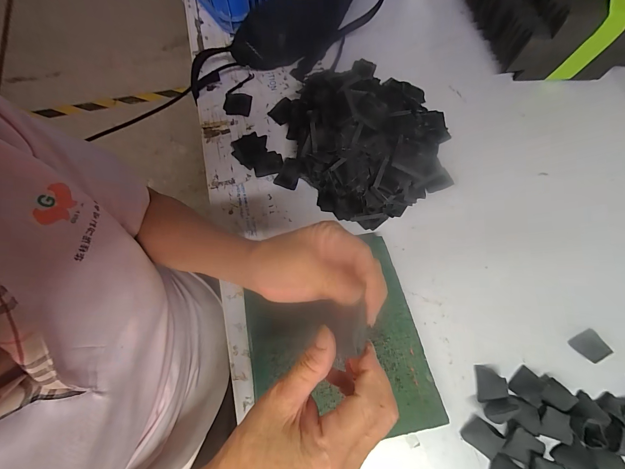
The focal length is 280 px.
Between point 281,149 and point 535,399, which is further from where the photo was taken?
point 281,149

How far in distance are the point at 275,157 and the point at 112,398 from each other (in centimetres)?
41.6

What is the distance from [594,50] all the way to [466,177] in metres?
0.335

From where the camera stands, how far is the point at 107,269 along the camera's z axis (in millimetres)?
242

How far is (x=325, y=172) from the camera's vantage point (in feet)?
1.490

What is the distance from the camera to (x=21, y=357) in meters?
0.169

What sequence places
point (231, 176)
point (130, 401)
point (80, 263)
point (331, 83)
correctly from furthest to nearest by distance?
point (231, 176), point (331, 83), point (130, 401), point (80, 263)

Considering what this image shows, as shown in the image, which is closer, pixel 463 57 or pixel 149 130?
pixel 463 57

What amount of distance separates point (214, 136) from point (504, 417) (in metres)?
0.640

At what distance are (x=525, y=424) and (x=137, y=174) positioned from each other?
1.846 metres

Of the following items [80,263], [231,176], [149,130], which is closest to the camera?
[80,263]

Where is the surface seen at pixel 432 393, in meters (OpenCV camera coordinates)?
(0.160, 0.211, 0.381)

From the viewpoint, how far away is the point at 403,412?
371mm

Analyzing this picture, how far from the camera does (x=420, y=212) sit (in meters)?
0.496

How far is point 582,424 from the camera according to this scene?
1.221 ft

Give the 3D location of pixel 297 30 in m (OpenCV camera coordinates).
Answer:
(-0.029, -0.394, 0.551)

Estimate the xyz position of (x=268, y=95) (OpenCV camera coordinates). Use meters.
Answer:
(-0.089, -0.282, 0.577)

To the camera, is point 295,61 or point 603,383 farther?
point 295,61

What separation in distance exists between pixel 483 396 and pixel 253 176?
0.488 meters

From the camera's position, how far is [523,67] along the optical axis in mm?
563

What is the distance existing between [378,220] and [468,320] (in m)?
0.205

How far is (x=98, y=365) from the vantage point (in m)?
0.231

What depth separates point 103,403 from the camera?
0.223 m
